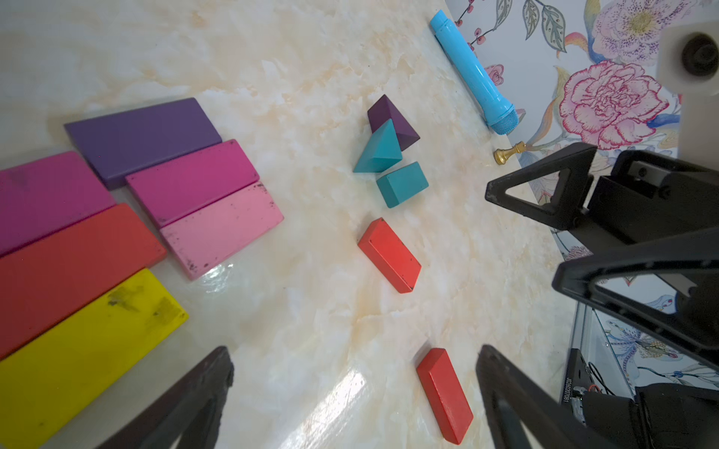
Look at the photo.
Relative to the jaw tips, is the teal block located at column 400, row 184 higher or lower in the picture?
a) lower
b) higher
b
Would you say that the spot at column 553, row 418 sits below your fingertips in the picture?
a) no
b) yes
b
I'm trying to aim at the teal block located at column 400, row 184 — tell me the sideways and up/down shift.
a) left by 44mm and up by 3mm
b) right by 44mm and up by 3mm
b
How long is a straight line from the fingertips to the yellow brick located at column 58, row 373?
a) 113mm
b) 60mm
a
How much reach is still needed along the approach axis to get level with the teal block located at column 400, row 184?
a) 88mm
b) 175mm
b
